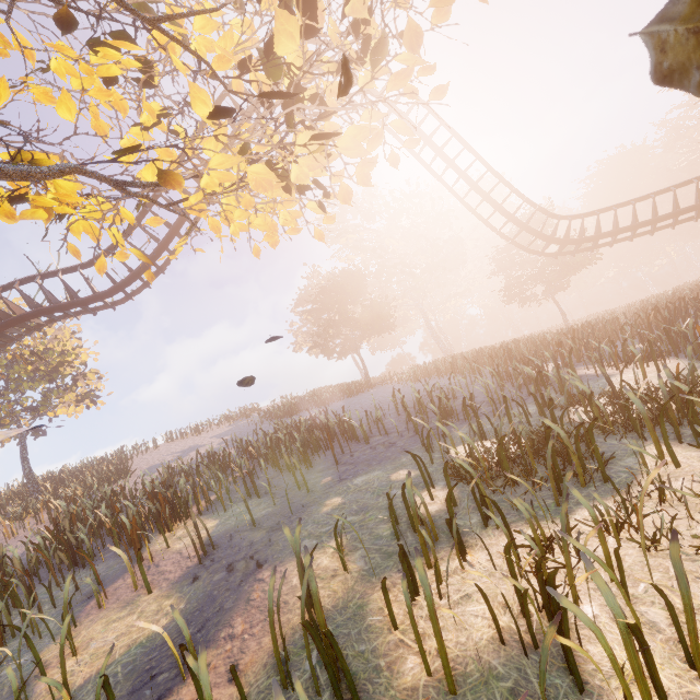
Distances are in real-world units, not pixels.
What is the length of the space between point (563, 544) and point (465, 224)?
6391cm

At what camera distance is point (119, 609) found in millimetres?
5801

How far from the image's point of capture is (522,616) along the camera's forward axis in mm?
3174

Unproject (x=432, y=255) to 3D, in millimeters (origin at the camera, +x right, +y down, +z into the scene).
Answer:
(9261, -10610, 39250)

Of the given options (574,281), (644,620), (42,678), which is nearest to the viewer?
(644,620)

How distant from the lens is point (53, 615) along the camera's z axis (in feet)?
21.1

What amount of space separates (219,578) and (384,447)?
522 centimetres

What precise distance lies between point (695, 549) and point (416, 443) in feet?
20.3

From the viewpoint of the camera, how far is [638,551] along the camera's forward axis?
347 cm

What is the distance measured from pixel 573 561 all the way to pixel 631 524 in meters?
0.77

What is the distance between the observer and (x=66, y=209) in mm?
5086

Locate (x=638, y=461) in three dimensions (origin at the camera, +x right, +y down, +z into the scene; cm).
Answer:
(383, 147, 465)

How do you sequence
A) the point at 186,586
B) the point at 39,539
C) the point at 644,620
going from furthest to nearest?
the point at 39,539 → the point at 186,586 → the point at 644,620

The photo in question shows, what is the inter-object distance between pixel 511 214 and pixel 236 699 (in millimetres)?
21105

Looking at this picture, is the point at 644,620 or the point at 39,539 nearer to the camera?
the point at 644,620

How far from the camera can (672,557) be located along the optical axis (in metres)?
2.29

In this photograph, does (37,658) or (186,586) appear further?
(186,586)

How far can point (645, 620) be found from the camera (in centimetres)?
277

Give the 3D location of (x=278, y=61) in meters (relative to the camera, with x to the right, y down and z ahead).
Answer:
(-1.07, -4.30, 5.22)

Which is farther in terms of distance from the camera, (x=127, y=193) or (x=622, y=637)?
(x=127, y=193)

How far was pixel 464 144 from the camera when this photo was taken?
62.8ft

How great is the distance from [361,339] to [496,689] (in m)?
34.5

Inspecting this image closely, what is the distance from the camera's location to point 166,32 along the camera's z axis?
4.21 meters
